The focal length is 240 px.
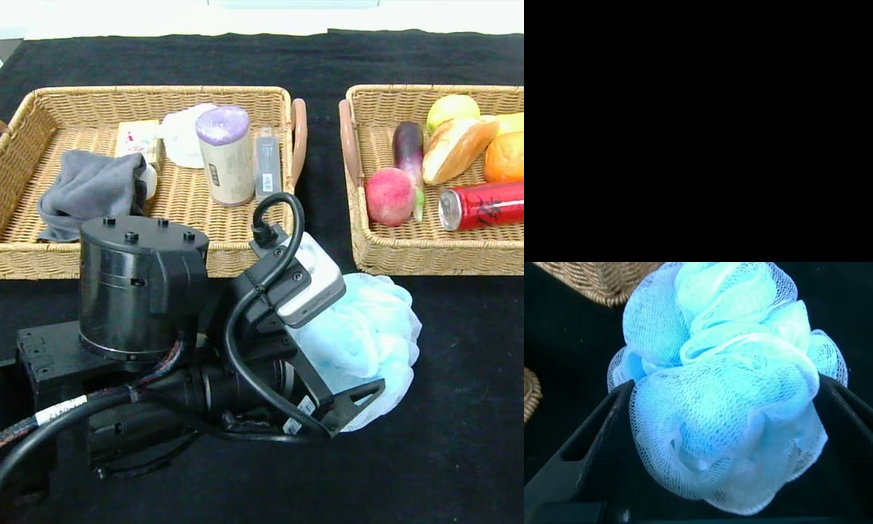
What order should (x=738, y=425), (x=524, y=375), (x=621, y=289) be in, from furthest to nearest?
(x=621, y=289)
(x=524, y=375)
(x=738, y=425)

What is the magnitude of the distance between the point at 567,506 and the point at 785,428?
3.16 inches

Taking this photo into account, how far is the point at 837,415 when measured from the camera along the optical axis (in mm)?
90

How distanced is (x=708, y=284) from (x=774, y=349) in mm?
38

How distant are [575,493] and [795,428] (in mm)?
85

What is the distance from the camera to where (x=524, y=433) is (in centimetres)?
17.1

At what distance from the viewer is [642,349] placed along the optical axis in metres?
0.106

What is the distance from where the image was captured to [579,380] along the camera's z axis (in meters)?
0.186

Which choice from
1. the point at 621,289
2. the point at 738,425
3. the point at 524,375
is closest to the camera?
the point at 738,425

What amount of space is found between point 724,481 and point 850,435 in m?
0.052

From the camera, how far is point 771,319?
0.098 metres

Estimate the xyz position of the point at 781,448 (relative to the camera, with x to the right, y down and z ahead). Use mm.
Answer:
(37, 24, 102)

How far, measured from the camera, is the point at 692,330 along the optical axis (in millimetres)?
99

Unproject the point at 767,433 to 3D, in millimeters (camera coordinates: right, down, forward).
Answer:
(29, 17, 96)

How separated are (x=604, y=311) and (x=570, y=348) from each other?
4.3cm

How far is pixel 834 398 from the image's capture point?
91mm

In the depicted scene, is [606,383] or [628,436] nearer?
[628,436]

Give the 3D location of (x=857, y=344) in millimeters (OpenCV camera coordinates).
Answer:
(156, -48, 223)

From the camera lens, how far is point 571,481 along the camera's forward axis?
0.067 m

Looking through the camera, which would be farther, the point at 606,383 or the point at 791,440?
the point at 606,383

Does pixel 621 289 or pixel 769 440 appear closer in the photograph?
pixel 769 440

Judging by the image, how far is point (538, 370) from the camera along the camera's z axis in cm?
18.6

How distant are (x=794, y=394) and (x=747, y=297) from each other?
1.76 inches
